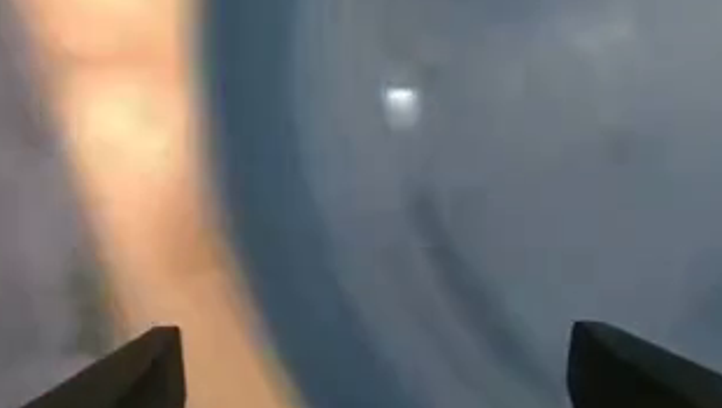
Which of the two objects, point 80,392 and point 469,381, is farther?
point 469,381

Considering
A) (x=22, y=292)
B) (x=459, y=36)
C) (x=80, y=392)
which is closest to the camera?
(x=80, y=392)

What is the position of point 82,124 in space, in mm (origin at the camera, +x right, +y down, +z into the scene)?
(-55, -16, 146)

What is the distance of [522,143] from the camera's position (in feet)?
0.531

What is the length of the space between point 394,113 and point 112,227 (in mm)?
61

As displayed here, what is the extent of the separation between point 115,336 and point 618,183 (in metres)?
0.109

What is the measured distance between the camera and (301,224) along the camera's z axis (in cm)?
15.1

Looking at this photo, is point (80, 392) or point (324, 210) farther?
point (324, 210)

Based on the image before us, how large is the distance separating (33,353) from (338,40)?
0.086m

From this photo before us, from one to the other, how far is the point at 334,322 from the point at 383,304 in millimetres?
11

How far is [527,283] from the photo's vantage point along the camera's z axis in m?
0.161

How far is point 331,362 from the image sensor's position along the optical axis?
5.98 inches

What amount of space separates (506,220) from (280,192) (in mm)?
48

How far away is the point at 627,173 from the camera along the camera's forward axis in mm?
166

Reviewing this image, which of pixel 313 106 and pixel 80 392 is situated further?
pixel 313 106

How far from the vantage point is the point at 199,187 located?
0.489 feet

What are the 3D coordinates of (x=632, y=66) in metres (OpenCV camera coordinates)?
(0.058, -0.029, 0.167)

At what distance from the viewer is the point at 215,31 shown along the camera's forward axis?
151mm

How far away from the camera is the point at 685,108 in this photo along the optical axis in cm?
16.9

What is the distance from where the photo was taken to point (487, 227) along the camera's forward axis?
160 mm

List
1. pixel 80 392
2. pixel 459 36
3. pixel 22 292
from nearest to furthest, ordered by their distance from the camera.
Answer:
pixel 80 392 < pixel 22 292 < pixel 459 36

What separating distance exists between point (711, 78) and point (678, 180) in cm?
2.4

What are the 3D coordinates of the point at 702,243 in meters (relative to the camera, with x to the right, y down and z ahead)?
(0.073, 0.009, 0.168)
